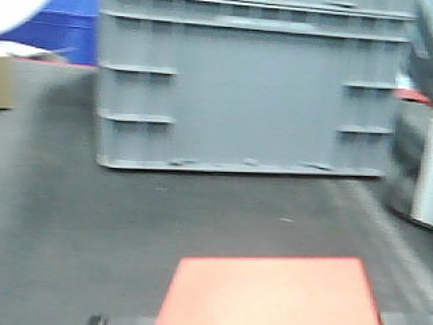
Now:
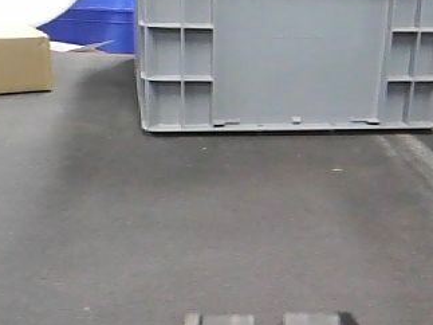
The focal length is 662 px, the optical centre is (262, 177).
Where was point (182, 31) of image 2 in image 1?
[144, 75]
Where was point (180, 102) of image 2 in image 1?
[139, 141]
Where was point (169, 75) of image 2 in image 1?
[130, 115]
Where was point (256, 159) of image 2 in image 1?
[209, 202]
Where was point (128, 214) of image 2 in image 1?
[82, 264]
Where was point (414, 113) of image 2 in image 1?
[362, 161]
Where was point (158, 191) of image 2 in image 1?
[113, 237]
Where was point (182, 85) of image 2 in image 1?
[142, 125]
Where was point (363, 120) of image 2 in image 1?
[314, 164]
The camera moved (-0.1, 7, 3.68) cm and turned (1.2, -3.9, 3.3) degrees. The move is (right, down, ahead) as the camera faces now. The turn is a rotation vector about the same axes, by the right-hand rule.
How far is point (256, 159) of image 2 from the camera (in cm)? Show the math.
Same point in image 1: (209, 202)
Lens distortion: small
Corrected for the turn = (209, 202) rotated by (-1.2, 3.9, -3.3) degrees = (256, 218)
Parallax in y = 218 - 159 = 59 px
Pixels from centre = 218 - 177 = 41 px
Depth = (focal length * move down - pixels from centre * move ahead) / parallax = (662 * 7 - 41 * 3.68) / 59 = (4634 - 150.88) / 59 = 4483.12 / 59 = 76.0 cm
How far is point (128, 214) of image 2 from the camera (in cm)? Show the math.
Same point in image 1: (82, 264)
Lens distortion: small
Corrected for the turn = (82, 264) rotated by (-1.2, 3.9, -3.3) degrees = (135, 285)
Parallax in y = 285 - 214 = 71 px
Pixels from centre = 285 - 177 = 108 px
Depth = (focal length * move down - pixels from centre * move ahead) / parallax = (662 * 7 - 108 * 3.68) / 71 = (4634 - 397.44) / 71 = 4236.56 / 71 = 59.7 cm
